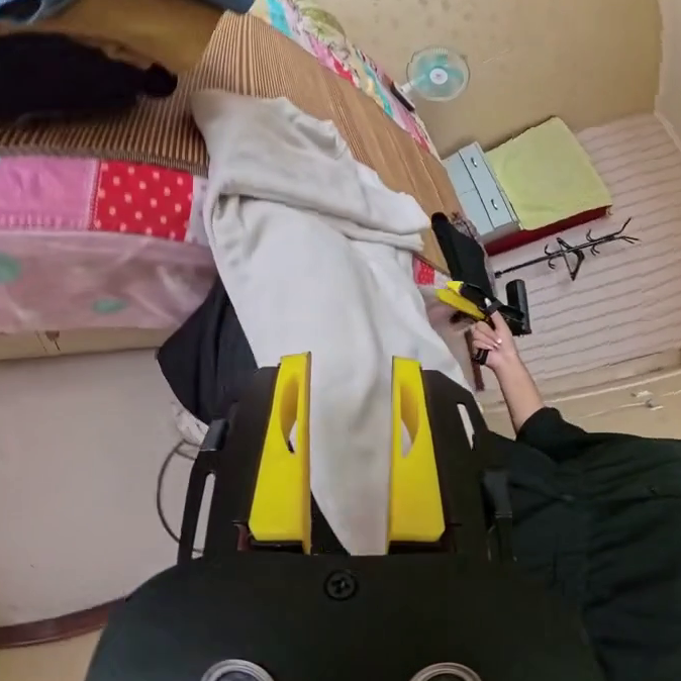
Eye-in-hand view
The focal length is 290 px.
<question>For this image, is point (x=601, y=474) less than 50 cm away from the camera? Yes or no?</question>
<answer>yes</answer>
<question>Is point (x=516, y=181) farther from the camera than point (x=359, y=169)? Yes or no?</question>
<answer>yes</answer>
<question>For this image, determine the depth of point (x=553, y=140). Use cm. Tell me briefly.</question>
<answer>181 cm.</answer>
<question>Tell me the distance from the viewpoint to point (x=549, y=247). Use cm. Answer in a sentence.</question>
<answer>It's 218 cm away.</answer>
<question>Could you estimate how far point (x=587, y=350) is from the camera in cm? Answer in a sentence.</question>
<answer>The depth is 208 cm.</answer>
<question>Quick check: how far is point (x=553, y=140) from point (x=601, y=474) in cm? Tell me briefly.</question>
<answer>Around 305 cm, point to point.</answer>
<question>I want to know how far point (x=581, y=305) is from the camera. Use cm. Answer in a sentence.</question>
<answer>I'd estimate 209 cm.</answer>
